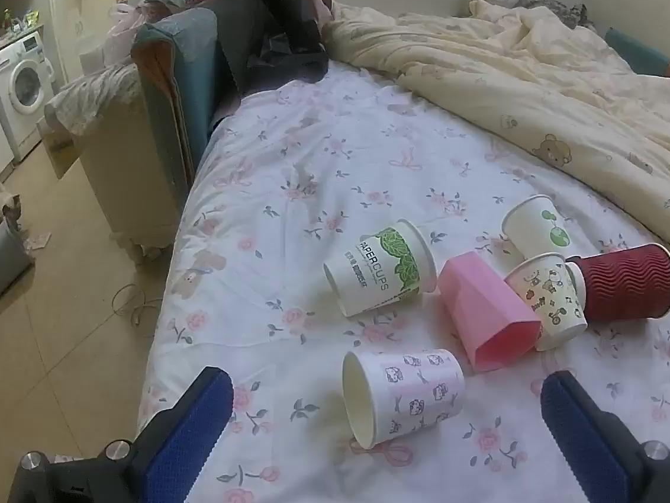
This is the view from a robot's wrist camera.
Suppose I flip the picture like a mirror. Where does the dark red ripple cup near x=630, y=282 land relative to the white kitten-print cup near x=405, y=406: right or left?
Answer:
left
Which direction would be a mistaken instruction for sliding from the dark red ripple cup near x=630, y=282 over to the green-leaf paper cup near x=381, y=276 in this image, right or left?
Answer:
right
Which is horizontally closer to the left edge of the image, the white kitten-print cup near x=405, y=406 or the green sprout?
Answer:
the white kitten-print cup
After a left-right flip of the image, is the green-leaf paper cup near x=381, y=276 to the right or left of the green sprout?
Answer:
right
Considering only the green sprout and the white kitten-print cup near x=405, y=406, is the white kitten-print cup near x=405, y=406 in the background or the foreground?
Answer:
the foreground
